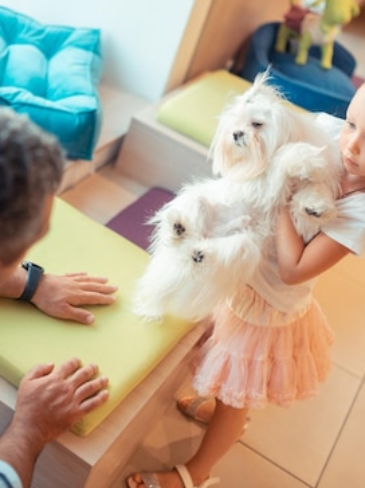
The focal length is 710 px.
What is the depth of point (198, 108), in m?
2.633
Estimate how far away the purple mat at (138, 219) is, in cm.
234.2
